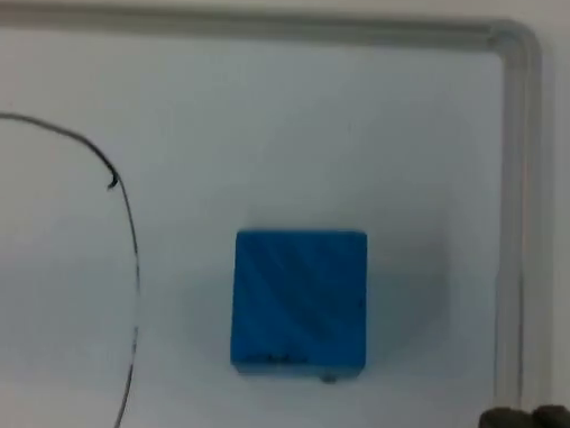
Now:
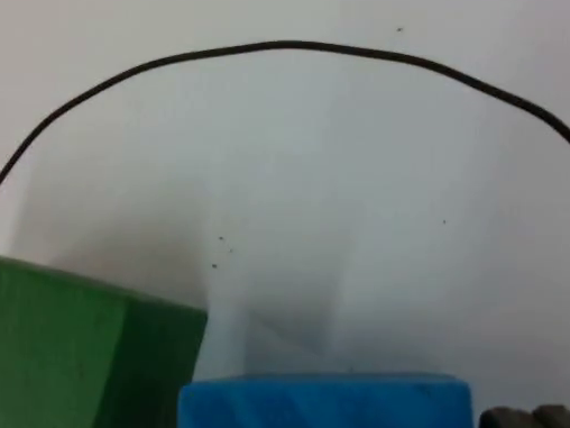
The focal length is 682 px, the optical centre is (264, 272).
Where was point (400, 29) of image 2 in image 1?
[9, 104]
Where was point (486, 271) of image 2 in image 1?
[55, 216]
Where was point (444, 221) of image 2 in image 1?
[35, 195]
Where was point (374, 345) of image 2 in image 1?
[2, 260]
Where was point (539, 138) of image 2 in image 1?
[77, 150]
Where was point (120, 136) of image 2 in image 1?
out of view
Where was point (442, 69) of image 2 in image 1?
[31, 121]
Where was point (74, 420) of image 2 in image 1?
out of view
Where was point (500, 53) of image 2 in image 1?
[58, 112]
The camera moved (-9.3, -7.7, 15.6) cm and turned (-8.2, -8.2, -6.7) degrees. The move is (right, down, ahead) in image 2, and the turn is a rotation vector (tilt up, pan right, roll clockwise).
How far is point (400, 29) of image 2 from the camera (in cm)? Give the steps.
In image 1: (9, 104)
Lens distortion: small
Without the rotation = (9, 104) rotated by (8.2, 8.2, 6.7) degrees = (133, -18)
Shift in x = 133 − 400 = -267 px
Pixels from centre = 133 − 264 = -131 px
Depth = (focal length × move right − pixels from centre × move ahead) ÷ shift = (682 × (-9.3) − (-131) × 15.6) ÷ (-267) = (-6342.6 − (-2043.6)) ÷ (-267) = -4299 ÷ (-267) = 16.1 cm
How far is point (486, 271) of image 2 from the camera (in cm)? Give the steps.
In image 1: (55, 216)
Lens distortion: small
Without the rotation = (55, 216) rotated by (8.2, 8.2, 6.7) degrees = (168, 101)
Shift in x = 168 − 486 = -318 px
Pixels from centre = 168 − 264 = -96 px
Depth = (focal length × move right − pixels from centre × move ahead) ÷ shift = (682 × (-9.3) − (-96) × 15.6) ÷ (-318) = (-6342.6 − (-1497.6)) ÷ (-318) = -4845 ÷ (-318) = 15.2 cm
